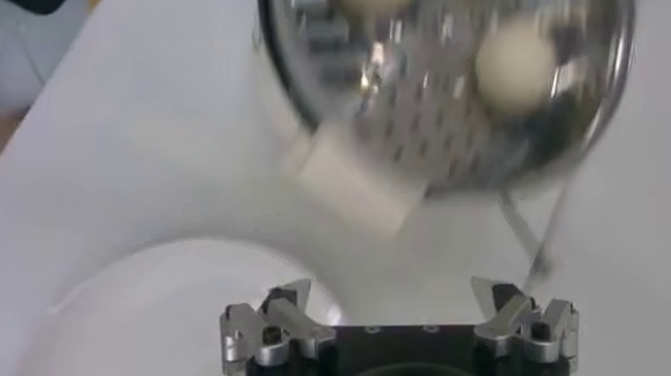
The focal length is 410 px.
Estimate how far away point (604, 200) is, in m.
0.61
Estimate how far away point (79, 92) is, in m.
0.38
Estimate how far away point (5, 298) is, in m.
0.36
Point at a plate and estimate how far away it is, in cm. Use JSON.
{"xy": [124, 319], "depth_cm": 38.1}
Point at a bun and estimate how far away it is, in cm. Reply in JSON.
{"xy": [515, 64], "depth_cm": 33.2}
